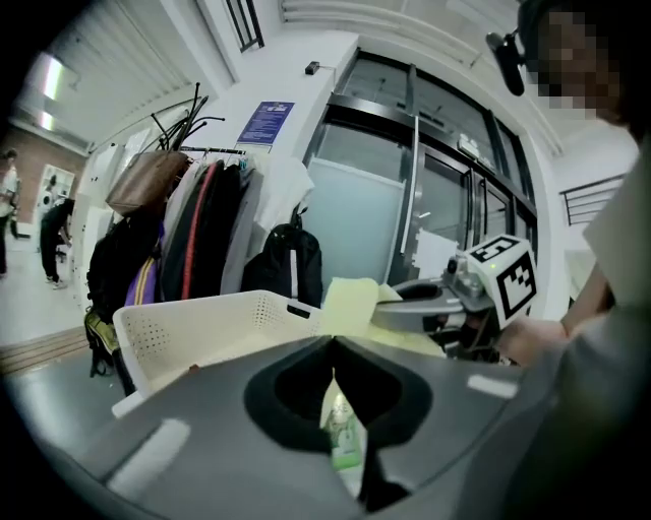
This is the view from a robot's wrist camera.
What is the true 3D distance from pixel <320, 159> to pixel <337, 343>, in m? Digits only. 1.480
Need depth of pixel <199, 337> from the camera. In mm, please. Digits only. 226
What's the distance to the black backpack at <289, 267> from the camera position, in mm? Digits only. 643
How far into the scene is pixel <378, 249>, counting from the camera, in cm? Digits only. 123.6
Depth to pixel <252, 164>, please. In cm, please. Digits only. 69.0
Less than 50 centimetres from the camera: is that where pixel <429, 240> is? no
